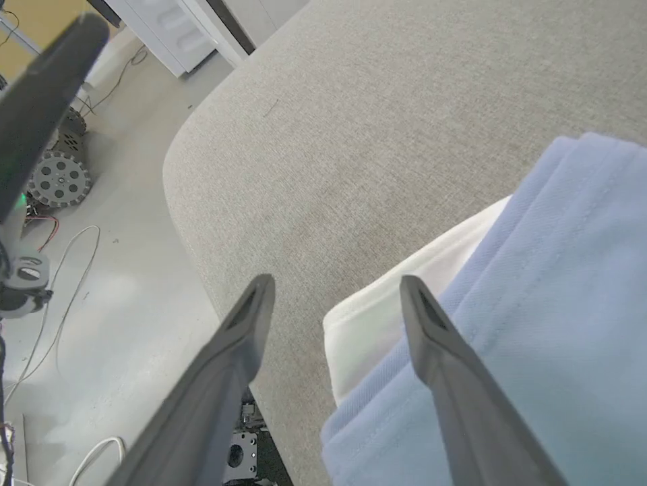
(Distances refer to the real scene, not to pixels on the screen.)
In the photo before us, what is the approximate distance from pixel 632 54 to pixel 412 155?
0.455ft

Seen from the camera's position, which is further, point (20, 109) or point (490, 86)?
point (490, 86)

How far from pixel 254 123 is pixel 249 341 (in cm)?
29.4

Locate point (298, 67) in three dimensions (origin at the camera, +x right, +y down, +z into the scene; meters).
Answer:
(-0.026, -0.181, 0.340)

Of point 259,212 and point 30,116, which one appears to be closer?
point 30,116

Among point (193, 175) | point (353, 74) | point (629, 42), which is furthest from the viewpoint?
point (193, 175)

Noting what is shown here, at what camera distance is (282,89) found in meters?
0.334

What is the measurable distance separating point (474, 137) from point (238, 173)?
207 millimetres

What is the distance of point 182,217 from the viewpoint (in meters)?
0.357

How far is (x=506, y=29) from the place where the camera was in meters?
0.231

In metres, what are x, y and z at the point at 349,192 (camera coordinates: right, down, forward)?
(0.018, -0.035, 0.226)

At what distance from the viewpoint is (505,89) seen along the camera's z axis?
203mm

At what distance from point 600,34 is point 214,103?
38.6 centimetres

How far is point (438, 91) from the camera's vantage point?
227mm

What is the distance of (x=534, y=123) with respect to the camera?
18.3 centimetres

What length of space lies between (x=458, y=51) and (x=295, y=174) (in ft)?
0.500

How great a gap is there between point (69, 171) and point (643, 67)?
2.222m

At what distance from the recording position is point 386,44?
283 mm

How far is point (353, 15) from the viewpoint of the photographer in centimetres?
33.8

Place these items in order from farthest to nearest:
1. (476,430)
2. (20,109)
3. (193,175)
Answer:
(193,175), (20,109), (476,430)

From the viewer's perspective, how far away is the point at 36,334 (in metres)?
1.510

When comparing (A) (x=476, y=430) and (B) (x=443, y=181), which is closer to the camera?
(A) (x=476, y=430)

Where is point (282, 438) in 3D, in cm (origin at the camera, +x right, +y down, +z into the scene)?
(-2.3, 11.1, 18.9)
